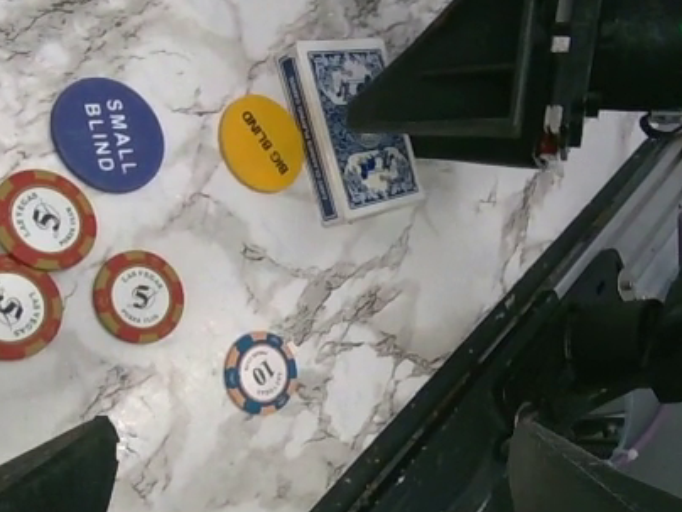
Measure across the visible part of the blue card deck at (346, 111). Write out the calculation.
Physical span ≈ 9.1 cm
Edges: (326, 40), (375, 213)
Span in the image = √((375 − 326)² + (213 − 40)²) = 180 px
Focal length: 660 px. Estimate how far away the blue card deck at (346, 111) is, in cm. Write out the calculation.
Distance = focal length × physical span / span in the image = 660 × 9.1 / 180 = 33.4 cm
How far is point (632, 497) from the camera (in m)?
0.097
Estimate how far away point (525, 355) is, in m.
0.456
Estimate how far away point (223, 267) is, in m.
0.312
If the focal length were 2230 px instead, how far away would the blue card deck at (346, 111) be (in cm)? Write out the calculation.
Distance = focal length × physical span / span in the image = 2230 × 9.1 / 180 = 112.7 cm
